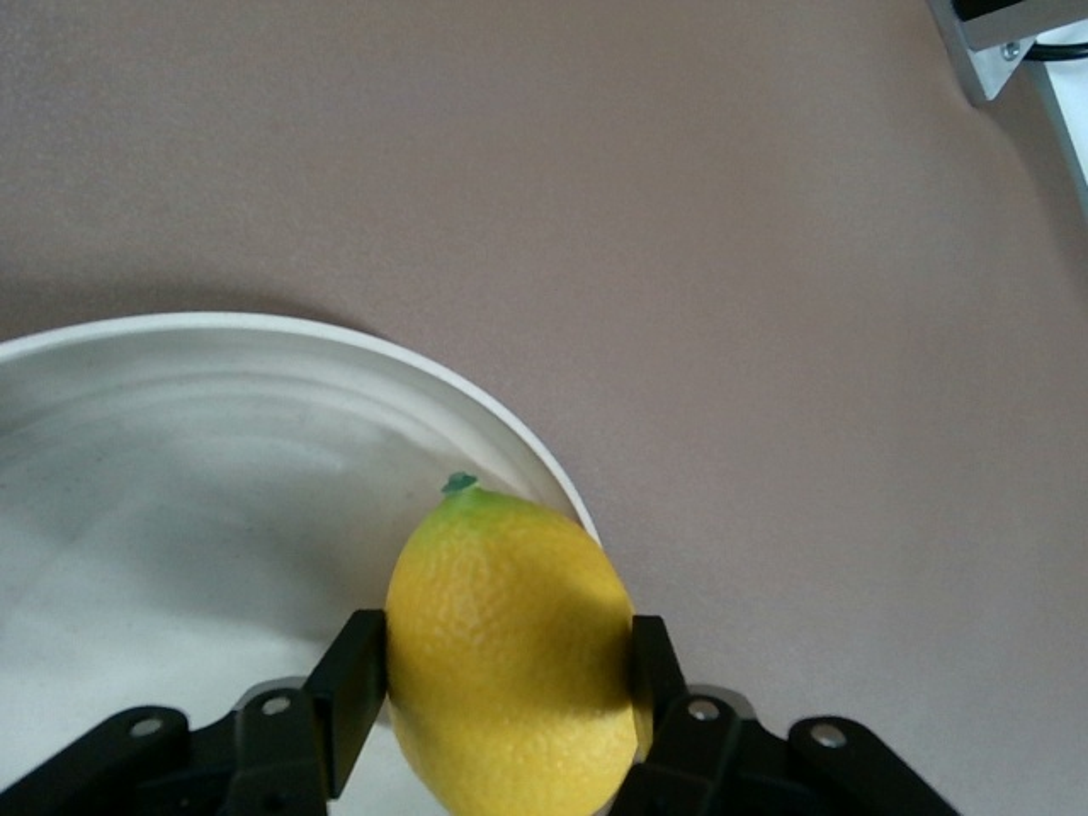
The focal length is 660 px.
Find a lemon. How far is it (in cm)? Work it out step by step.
Location: (510, 645)
Edge pixels: (386, 654), (629, 646)
Apparent span = sqrt((629 - 386)^2 + (654 - 646)^2) = 243 px
Real span ≈ 5.4 cm
Depth = focal length * real span / apparent span = 660 * 5.4 / 243 = 14.7 cm
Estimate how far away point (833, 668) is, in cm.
27.3
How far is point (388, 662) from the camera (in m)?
0.148
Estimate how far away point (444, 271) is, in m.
0.169
